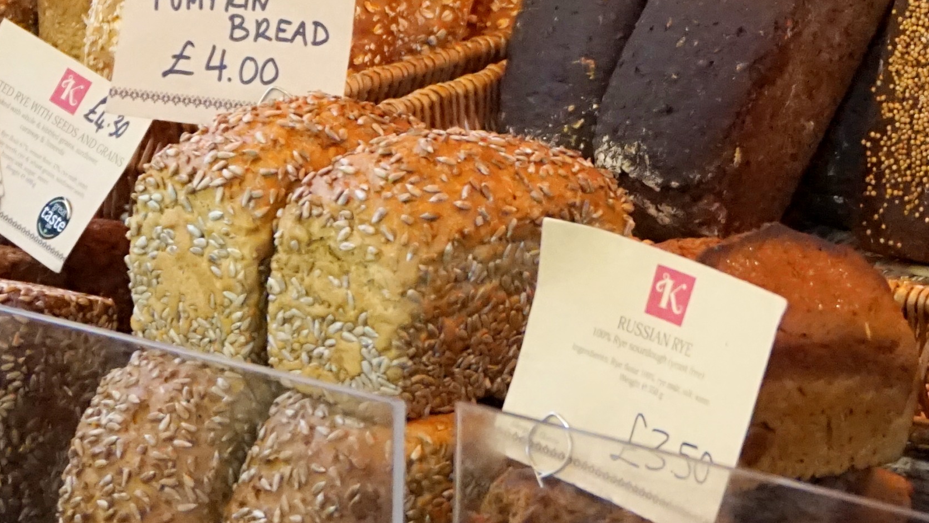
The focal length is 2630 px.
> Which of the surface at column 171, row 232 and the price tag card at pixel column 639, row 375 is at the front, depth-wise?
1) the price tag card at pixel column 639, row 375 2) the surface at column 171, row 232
1
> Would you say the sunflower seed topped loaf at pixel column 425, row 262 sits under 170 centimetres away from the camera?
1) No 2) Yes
2
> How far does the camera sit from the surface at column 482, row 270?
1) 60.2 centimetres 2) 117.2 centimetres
2
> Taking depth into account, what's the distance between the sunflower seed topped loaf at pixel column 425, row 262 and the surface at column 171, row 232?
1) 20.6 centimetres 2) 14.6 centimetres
2
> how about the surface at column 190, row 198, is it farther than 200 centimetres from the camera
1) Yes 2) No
2
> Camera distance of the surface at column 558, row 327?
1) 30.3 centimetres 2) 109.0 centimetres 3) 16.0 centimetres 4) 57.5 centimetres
2
